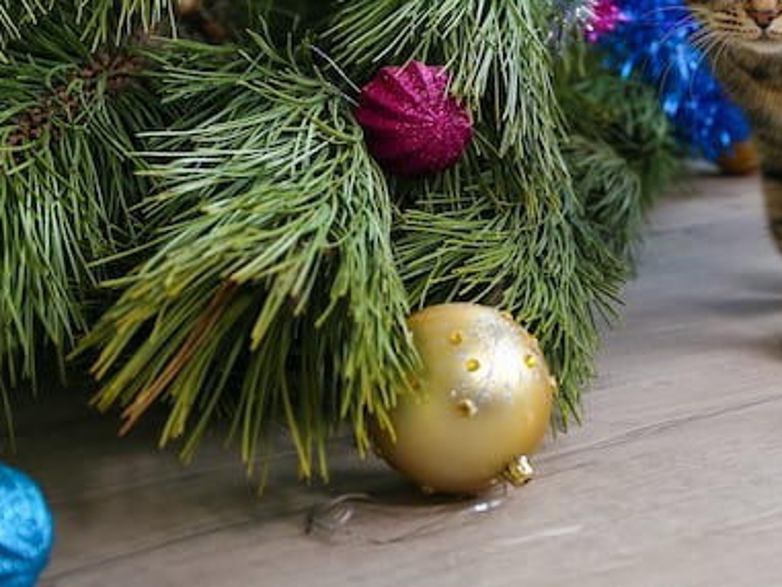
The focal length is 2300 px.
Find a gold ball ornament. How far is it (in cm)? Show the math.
Location: (468, 403)
Edge pixels: (442, 491), (497, 310)
Size in the image = √((497 - 442)² + (491 - 310)²) = 189 px
Real size ≈ 7.2 cm
Depth = focal length · real size / size in the image = 2300 · 7.2 / 189 = 87.6 cm
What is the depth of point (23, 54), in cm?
95.0
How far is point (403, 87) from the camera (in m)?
0.938
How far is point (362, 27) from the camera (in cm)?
96.3
